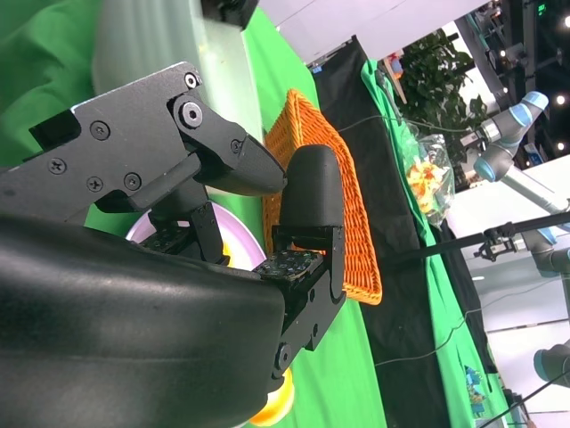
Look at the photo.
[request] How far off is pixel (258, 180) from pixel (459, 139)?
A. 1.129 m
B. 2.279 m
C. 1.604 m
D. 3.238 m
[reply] A. 1.129 m
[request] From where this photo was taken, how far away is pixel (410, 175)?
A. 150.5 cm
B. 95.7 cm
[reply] B. 95.7 cm
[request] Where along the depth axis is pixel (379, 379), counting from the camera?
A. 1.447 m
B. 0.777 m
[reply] B. 0.777 m
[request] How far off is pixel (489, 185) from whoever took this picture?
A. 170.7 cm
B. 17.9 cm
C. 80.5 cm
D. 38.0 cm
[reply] A. 170.7 cm
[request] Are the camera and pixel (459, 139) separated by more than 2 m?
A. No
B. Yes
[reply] A. No
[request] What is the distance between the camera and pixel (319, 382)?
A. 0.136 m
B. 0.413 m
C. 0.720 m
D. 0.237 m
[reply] B. 0.413 m
